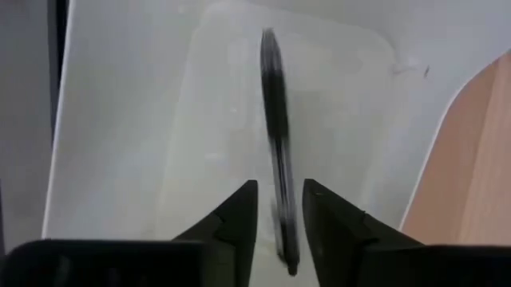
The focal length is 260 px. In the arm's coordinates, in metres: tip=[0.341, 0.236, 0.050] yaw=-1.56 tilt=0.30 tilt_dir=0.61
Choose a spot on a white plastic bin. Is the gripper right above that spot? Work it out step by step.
White plastic bin: at (162, 142)
Spot straight below the gripper: (289, 167)
Gap right in the picture ≈ -0.081 m
Gap up in the picture ≈ 0.016 m
Picture right, in the arm's axes = (cos(yaw), sin(yaw)) = (cos(-1.56), sin(-1.56)) = (0.011, -1.000)
Picture up, in the arm's axes = (-sin(yaw), cos(yaw)) = (1.000, 0.011)
Move = gap right * picture right + gap up * picture up = -0.081 * (0.011, -1.000) + 0.016 * (1.000, 0.011) = (0.015, 0.081) m
Target = tip + move = (0.341, 0.236) + (0.015, 0.081) = (0.356, 0.317) m
Length of the move = sqrt(0.015^2 + 0.081^2) = 0.082 m
Lined up (within 0.02 m)? 0.082 >= 0.02, so no
